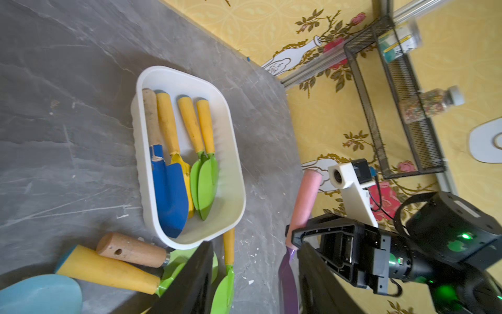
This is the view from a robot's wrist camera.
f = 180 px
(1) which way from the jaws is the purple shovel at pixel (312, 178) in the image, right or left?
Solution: right
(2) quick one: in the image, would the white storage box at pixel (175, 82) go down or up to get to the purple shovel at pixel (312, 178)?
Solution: down
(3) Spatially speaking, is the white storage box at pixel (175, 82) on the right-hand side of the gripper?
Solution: no
